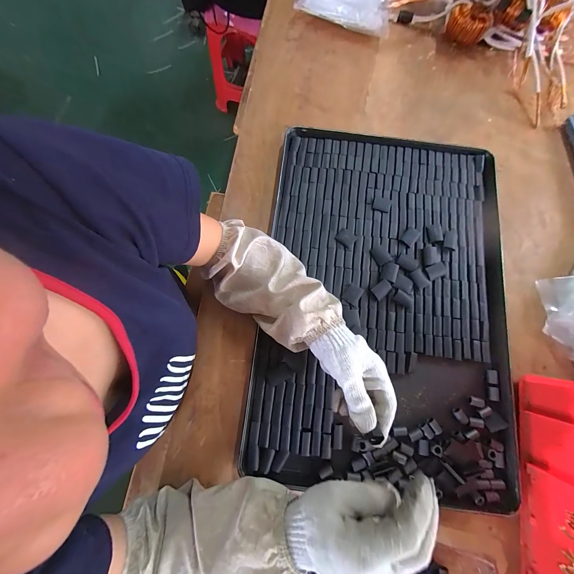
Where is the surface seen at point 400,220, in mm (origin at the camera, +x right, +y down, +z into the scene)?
(201, -119, 440)

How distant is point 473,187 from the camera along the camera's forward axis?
0.461 meters

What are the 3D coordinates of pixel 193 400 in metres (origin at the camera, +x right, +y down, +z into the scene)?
(-0.143, 0.174, 0.380)

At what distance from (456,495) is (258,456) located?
11.23 inches

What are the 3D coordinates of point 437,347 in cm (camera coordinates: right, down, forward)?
(24.0, 9.6, 39.5)

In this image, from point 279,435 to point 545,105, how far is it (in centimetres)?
81.4

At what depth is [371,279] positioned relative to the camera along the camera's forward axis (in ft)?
1.369

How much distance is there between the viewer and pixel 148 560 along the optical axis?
0.265m

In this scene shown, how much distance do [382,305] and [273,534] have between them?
1.031 ft

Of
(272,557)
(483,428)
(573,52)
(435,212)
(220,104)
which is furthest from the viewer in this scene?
(220,104)

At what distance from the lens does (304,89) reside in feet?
1.684

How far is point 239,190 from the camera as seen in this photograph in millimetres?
472

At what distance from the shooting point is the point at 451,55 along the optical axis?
55.5 cm

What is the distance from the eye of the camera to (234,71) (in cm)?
144.5

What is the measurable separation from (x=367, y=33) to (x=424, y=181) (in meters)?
0.373

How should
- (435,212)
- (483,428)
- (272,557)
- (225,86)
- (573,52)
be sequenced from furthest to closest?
(225,86), (573,52), (435,212), (483,428), (272,557)

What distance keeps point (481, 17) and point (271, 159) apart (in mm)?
529

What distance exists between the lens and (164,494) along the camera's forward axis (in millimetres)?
317

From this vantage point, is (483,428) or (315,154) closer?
(483,428)

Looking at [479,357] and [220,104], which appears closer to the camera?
[479,357]

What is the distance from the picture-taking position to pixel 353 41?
543mm

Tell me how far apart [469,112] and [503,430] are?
0.599 metres

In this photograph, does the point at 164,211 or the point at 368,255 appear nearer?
the point at 164,211
